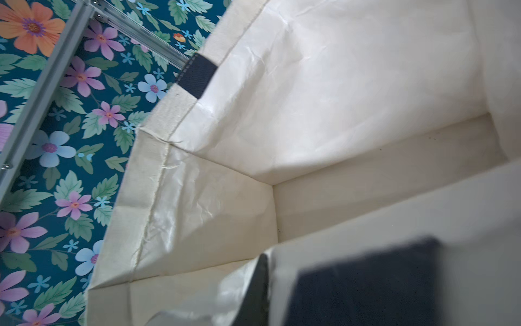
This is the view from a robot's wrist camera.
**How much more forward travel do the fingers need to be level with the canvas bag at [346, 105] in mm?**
about 144 millimeters

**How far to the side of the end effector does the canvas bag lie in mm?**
right: 84 millimeters

